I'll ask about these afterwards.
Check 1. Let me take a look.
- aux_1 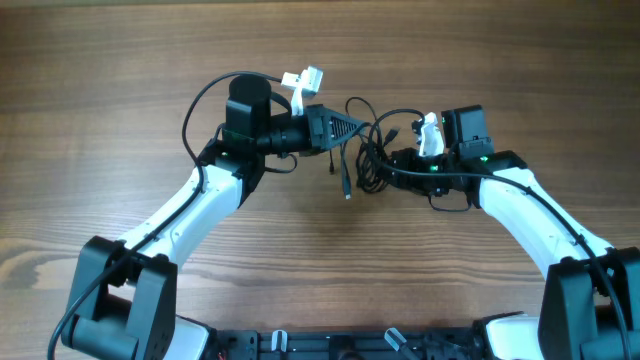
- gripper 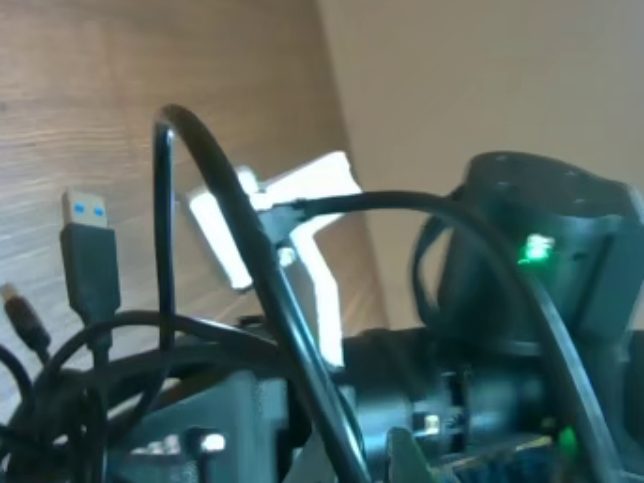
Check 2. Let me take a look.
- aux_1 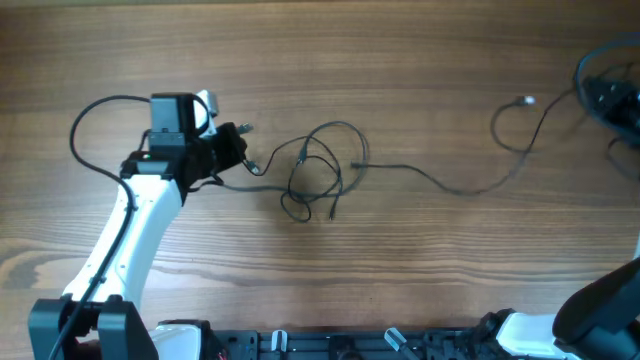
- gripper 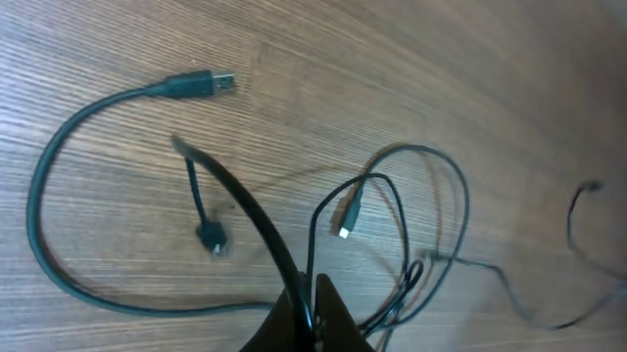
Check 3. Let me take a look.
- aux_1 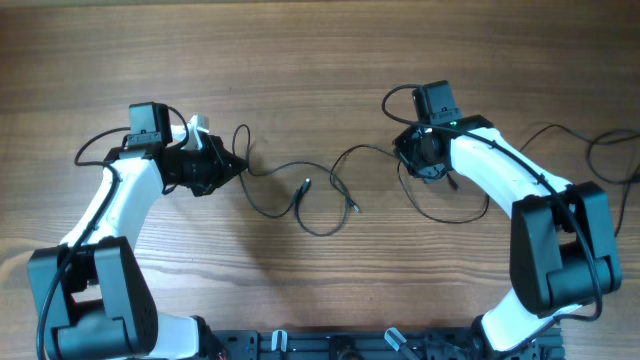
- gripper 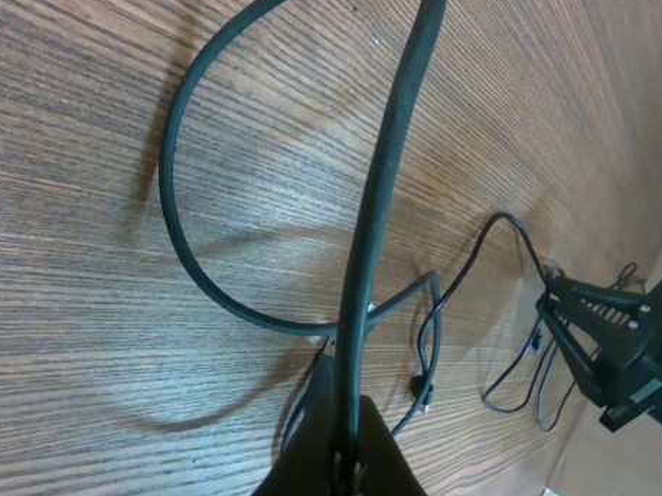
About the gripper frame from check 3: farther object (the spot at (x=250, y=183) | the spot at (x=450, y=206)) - The spot at (x=450, y=206)
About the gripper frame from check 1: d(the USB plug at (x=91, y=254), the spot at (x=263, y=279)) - 5 inches
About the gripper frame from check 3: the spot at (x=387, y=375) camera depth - 11 inches
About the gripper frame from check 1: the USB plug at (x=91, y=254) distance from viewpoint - 8 inches
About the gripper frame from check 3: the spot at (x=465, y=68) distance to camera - 9 inches
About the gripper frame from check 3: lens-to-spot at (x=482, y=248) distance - 12 inches
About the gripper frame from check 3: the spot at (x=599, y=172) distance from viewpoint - 17 inches
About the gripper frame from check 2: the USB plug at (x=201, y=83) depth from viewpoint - 7 inches
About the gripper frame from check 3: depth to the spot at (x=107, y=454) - 6 inches
